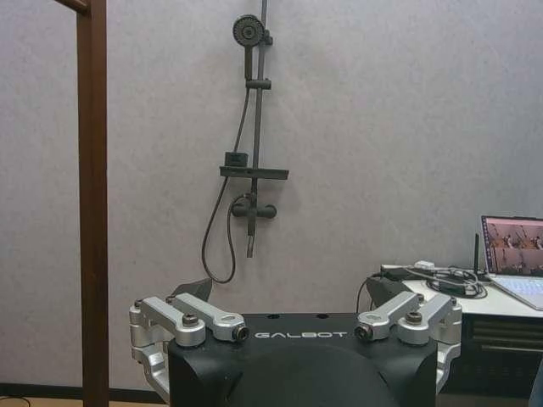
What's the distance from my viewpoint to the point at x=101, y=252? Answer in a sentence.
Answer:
The image puts the point at x=101, y=252 at a depth of 0.69 meters.
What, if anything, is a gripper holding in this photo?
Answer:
Nothing that can be seen
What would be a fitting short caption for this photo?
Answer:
Robot facing a wall-mounted shower set
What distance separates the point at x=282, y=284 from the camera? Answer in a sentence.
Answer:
The camera's distance to the point at x=282, y=284 comes out to 1.51 meters.
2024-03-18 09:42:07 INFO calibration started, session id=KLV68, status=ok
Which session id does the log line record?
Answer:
The log line records session id KLV68.
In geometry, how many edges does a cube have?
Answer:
A cube has 12 edges.
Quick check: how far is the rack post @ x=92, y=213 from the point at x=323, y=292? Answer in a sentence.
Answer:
Going straight from the rack post @ x=92, y=213 to the point at x=323, y=292 covers 1.09 meters.
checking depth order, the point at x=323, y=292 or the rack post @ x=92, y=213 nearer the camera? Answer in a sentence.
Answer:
The nearer to the camera, of the point at x=323, y=292 and the rack post @ x=92, y=213, is the rack post @ x=92, y=213.
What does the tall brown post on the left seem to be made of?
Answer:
Dark brown wood, or something wood-like
